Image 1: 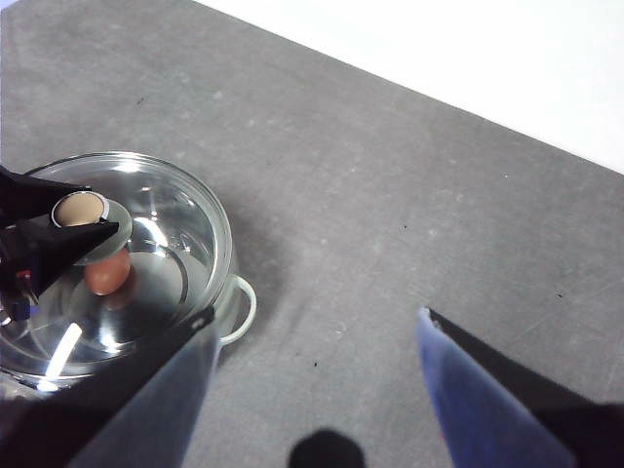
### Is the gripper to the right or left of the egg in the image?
right

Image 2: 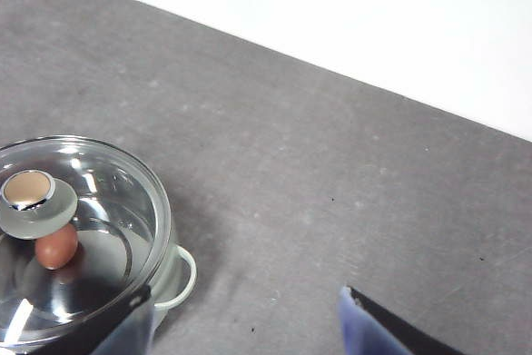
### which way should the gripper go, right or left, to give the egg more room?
right

